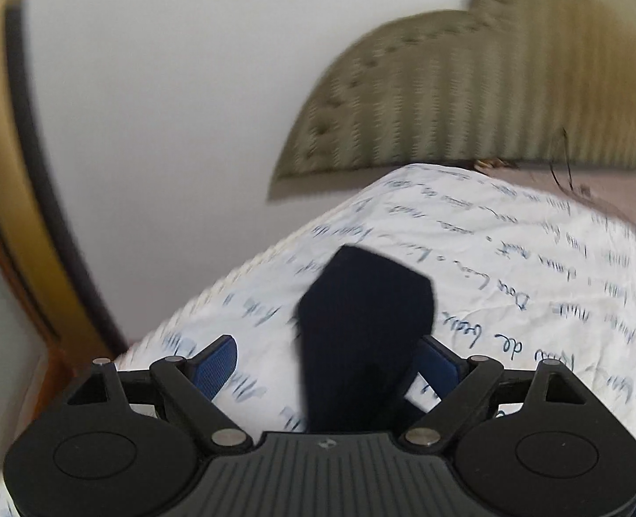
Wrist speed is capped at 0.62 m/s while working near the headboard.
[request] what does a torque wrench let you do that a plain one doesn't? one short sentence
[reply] It lets you tighten a fastener to a set torque.
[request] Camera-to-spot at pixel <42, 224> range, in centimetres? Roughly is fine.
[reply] approximately 39 cm
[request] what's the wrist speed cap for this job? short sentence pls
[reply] The wrist speed is capped at 0.62 m/s.
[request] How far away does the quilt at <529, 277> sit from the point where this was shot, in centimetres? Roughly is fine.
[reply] approximately 26 cm
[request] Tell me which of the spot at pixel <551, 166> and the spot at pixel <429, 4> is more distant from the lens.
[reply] the spot at pixel <551, 166>
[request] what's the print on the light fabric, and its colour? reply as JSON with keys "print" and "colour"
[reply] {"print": "handwriting-style script", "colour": "blue"}
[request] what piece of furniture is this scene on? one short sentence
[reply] It's on a bed.
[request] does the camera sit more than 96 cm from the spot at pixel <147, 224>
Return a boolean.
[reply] false
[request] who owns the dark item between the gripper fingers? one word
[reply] Unknown
